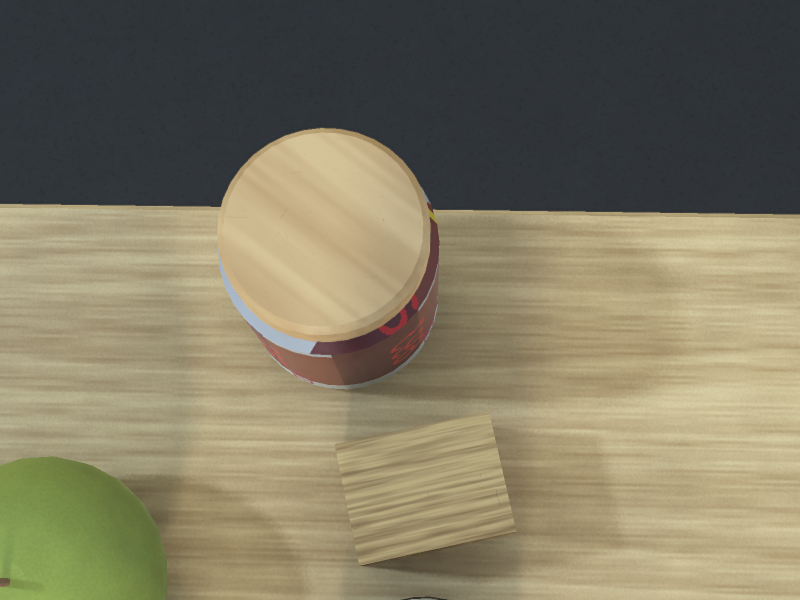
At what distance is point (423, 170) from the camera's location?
3.606 feet

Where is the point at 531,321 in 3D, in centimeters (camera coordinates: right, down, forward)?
(4.5, 0.7, 45.5)

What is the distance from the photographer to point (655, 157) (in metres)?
1.097

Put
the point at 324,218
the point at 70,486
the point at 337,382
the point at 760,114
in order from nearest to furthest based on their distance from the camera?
the point at 324,218 → the point at 70,486 → the point at 337,382 → the point at 760,114

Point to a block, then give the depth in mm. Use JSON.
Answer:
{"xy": [424, 489], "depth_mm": 401}

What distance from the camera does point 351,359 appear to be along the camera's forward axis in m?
0.388

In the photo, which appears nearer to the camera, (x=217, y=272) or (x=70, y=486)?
(x=70, y=486)

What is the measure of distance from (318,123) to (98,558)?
2.503 ft

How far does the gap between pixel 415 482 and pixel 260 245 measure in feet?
0.300

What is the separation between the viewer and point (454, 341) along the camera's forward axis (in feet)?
1.491

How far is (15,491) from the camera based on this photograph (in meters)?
0.385

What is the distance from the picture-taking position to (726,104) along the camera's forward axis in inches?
43.50

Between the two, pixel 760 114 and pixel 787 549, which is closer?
pixel 787 549

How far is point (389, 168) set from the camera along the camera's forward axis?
366 millimetres

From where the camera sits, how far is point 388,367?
42.7cm

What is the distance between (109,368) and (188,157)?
67.1cm

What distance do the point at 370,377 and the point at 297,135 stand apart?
0.096 metres

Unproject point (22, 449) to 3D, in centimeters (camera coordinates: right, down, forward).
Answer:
(-12.9, 5.1, 45.0)
